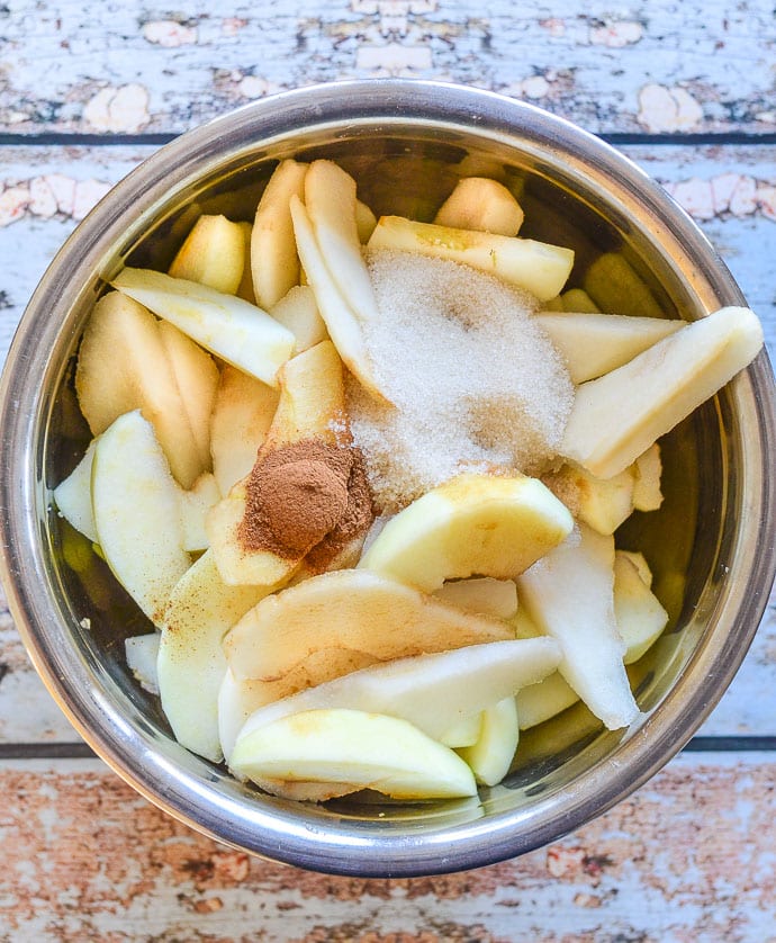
- gripper opening for the pile of sugar: 55 mm
- the fruit wedge near [430, 685] long side: 76 mm
- direct distance the pile of sugar near [453, 378]–the bowl interior near [666, 537]: 72 mm
- longest side of the apple slice near [351, 623]: 67 mm
- the bowl interior breadth: 187 mm
- gripper opening for the fruit wedge near [430, 685]: 21 mm
